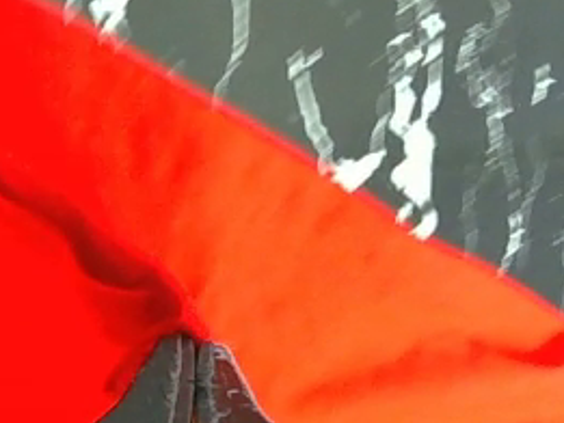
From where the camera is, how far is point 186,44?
0.262 meters

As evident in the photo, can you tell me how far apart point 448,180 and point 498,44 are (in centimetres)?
6.3

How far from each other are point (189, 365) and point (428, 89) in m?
0.221

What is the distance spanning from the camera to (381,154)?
31.3 cm

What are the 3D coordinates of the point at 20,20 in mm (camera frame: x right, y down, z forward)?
(-71, -52, 225)

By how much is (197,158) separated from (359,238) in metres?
0.070

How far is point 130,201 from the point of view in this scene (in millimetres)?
243

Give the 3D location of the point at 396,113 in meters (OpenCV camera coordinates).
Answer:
(0.041, -0.036, 0.318)

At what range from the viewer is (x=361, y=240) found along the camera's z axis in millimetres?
298

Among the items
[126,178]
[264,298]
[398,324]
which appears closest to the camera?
[126,178]

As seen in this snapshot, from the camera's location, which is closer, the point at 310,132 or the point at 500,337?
the point at 310,132

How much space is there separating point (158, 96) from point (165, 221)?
3.7 cm

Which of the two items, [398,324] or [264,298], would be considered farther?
[398,324]

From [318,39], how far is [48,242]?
12.5 centimetres

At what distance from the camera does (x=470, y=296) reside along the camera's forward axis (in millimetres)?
330

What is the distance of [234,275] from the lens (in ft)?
0.872

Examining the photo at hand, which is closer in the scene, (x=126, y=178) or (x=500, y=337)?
(x=126, y=178)

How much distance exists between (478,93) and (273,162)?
11.1 centimetres

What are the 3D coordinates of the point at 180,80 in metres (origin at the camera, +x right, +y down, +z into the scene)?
(-0.031, -0.040, 0.260)

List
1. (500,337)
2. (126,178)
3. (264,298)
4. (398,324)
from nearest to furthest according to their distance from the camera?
(126,178) < (264,298) < (398,324) < (500,337)

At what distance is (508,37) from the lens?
359 millimetres

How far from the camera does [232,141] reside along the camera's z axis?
0.874ft

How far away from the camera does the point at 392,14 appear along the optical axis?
31.7 cm
